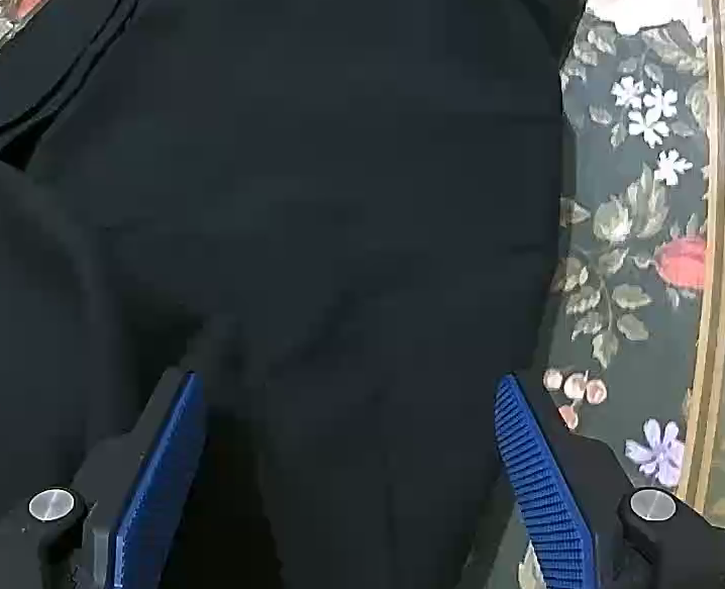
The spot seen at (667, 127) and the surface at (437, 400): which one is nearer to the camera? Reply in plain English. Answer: The surface at (437, 400) is the nearer one.
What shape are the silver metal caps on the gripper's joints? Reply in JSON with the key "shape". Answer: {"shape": "round"}
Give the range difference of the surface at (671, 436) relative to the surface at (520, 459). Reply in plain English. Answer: The surface at (671, 436) is farther by 5.3 centimeters.
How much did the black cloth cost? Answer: I can't tell what the black cloth cost from this photo.
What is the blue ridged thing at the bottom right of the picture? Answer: a gripper finger's pad
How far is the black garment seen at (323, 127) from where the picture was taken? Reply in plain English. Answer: Depth: 17.5 centimeters.
